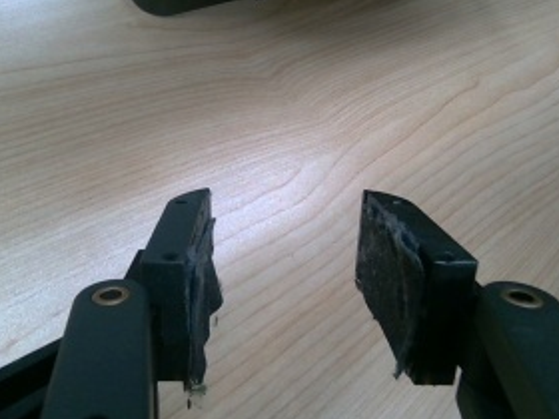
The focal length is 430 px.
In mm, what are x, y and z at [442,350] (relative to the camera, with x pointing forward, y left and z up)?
(81, -29, -26)

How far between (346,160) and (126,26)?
0.116 metres

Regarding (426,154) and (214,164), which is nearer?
(214,164)

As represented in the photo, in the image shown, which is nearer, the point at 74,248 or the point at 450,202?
the point at 74,248

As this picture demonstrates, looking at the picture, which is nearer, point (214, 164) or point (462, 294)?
point (462, 294)

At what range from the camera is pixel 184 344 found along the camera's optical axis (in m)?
0.076

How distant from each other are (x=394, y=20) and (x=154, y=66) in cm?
16.2

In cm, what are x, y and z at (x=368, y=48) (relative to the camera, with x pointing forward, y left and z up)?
(25.2, -5.0, 9.1)

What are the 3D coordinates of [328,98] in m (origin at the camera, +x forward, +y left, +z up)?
(0.220, -0.024, 0.055)

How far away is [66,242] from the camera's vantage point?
0.457 feet

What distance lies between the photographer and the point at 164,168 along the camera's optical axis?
16.6 centimetres

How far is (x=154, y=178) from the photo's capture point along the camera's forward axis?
16.3 cm

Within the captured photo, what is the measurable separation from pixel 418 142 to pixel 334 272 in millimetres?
96

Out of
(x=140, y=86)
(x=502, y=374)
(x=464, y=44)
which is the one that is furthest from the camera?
(x=464, y=44)

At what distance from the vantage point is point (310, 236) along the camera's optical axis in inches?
7.07

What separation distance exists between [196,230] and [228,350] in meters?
0.073

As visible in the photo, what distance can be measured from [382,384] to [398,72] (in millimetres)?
171

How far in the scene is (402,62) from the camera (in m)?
0.259

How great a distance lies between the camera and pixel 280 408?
0.473 ft

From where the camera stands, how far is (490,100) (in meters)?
0.277

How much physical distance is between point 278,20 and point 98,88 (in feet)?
0.354

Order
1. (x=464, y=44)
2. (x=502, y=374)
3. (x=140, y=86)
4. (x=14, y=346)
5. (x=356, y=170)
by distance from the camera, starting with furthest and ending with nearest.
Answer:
1. (x=464, y=44)
2. (x=356, y=170)
3. (x=140, y=86)
4. (x=14, y=346)
5. (x=502, y=374)

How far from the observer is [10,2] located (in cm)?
17.1
